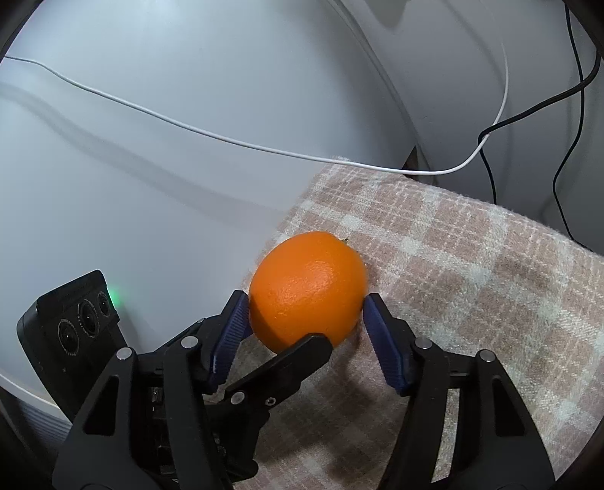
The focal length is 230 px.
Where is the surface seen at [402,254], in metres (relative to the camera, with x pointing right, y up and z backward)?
(0.058, -0.006, -0.128)

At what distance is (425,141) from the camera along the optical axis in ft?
0.904

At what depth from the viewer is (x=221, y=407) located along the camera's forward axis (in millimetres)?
75

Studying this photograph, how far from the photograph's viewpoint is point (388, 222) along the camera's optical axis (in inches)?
5.62

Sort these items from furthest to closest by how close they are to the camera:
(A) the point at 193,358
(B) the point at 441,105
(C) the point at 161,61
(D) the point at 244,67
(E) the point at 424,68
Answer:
(B) the point at 441,105, (E) the point at 424,68, (D) the point at 244,67, (C) the point at 161,61, (A) the point at 193,358

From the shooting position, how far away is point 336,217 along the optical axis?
17.1cm

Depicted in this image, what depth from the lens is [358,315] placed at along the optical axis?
0.373 feet

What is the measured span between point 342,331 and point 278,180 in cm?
14.3

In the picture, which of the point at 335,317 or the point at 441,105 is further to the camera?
the point at 441,105

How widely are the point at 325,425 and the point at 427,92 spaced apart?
32.3 centimetres

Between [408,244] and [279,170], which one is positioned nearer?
[408,244]

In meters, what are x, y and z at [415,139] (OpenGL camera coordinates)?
(0.166, 0.152, -0.287)

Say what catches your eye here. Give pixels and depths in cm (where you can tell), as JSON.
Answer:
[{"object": "white cable", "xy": [264, 149]}, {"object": "orange", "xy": [307, 278], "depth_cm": 10.7}, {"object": "cloth", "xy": [473, 282], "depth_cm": 9.4}]

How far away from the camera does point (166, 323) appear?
185 millimetres

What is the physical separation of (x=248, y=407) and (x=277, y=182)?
0.572 feet

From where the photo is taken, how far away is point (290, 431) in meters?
0.113

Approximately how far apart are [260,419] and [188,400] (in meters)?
0.043

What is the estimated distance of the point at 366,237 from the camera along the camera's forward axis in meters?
0.148
